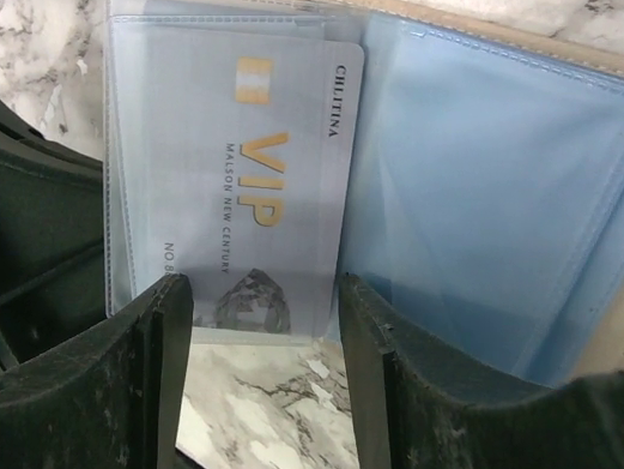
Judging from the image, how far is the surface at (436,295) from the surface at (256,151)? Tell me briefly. I get 58 millimeters.
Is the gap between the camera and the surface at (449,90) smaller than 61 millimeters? No.
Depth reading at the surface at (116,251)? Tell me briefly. It's roughly 144 millimeters from the lens.
